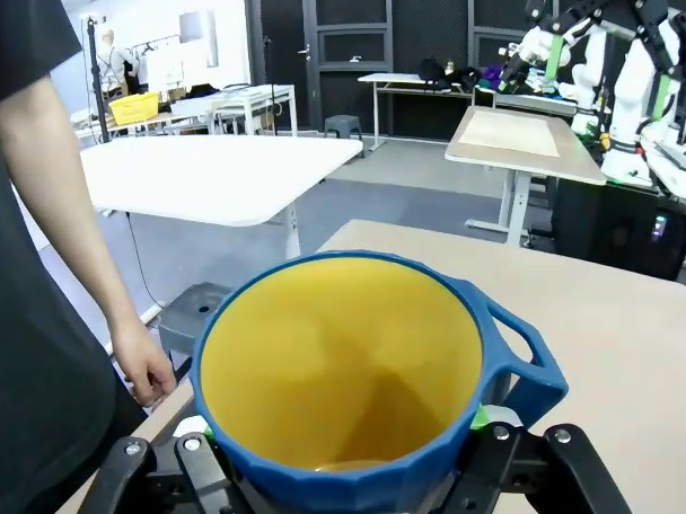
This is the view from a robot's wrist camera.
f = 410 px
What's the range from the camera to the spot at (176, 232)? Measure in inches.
Around 105.5 in
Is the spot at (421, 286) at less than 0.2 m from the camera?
Yes
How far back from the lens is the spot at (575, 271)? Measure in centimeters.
Around 53.0 cm
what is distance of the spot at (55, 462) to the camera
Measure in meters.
Around 0.287 m
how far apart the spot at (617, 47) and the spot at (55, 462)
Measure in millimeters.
Around 2458 mm
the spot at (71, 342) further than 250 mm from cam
Yes
